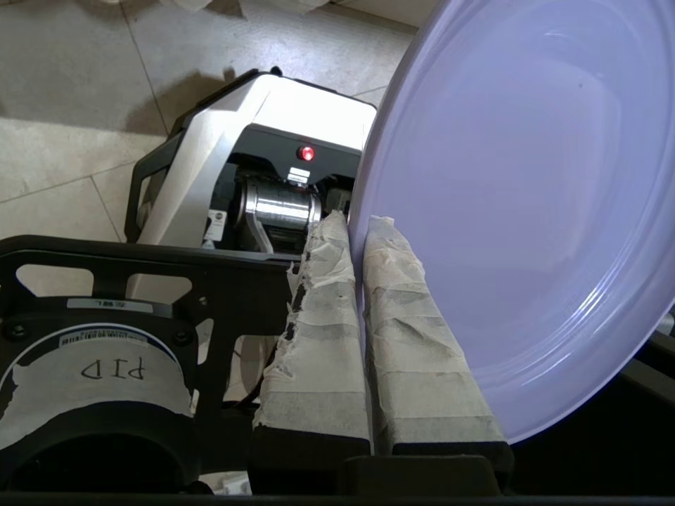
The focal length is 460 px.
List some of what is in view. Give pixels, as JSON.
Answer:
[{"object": "plate", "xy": [541, 204]}]

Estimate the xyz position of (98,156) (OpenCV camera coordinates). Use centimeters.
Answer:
(-47.9, -19.3, 89.6)

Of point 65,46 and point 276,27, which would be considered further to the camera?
point 276,27

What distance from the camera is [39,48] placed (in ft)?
2.596

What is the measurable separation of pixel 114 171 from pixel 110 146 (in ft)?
0.163

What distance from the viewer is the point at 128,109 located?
88.8cm

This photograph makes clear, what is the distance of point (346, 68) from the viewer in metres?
1.041

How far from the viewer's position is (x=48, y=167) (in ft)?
2.836

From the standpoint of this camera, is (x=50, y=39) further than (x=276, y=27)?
No

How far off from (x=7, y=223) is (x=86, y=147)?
214 millimetres

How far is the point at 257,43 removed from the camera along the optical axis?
944 mm

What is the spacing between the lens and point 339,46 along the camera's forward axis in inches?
39.93

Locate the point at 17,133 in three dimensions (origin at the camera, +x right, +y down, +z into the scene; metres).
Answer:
(-0.595, -0.222, 0.824)

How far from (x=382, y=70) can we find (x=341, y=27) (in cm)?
14.1

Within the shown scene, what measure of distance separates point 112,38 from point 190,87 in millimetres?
160

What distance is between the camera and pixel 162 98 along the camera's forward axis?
0.907 meters

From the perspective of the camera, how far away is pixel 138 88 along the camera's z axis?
0.882m
